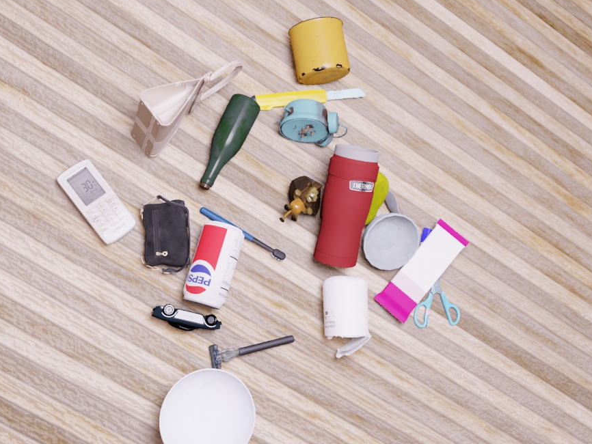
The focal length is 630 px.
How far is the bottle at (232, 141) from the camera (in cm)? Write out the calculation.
Opposite edges: (249, 96), (203, 189)
True size across the view ≈ 17.7 cm
Size in the image = sqrt((249 - 203)^2 + (189 - 96)^2) = 104 px
Depth = focal length * true size / size in the image = 630 * 17.7 / 104 = 107.2 cm
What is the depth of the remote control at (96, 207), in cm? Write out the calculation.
Opposite edges: (70, 167), (124, 236)
True size across the view ≈ 14.0 cm
Size in the image = sqrt((124 - 70)^2 + (236 - 167)^2) = 88 px
Depth = focal length * true size / size in the image = 630 * 14.0 / 88 = 100.2 cm
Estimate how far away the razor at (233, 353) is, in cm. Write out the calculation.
Opposite edges: (208, 351), (294, 341)
True size across the view ≈ 14.3 cm
Size in the image = sqrt((294 - 208)^2 + (351 - 341)^2) = 87 px
Depth = focal length * true size / size in the image = 630 * 14.3 / 87 = 103.6 cm
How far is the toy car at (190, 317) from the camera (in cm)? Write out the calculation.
Opposite edges: (152, 310), (220, 327)
True size across the view ≈ 11.2 cm
Size in the image = sqrt((220 - 152)^2 + (327 - 310)^2) = 70 px
Depth = focal length * true size / size in the image = 630 * 11.2 / 70 = 100.8 cm
